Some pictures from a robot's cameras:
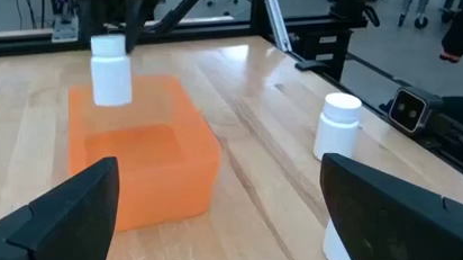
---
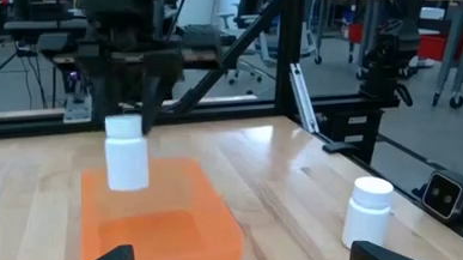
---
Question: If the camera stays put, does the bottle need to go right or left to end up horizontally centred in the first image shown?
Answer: right

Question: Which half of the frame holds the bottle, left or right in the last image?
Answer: left

